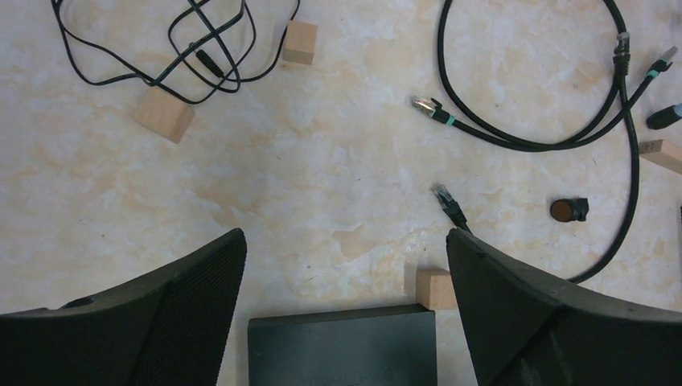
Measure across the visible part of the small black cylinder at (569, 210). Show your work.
True span: about 4.1 cm
Edges: (550, 210), (588, 210)
Span in the image = 588 - 550 = 38 px
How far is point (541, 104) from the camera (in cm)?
36.3
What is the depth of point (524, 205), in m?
0.354
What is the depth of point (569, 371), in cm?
6.8
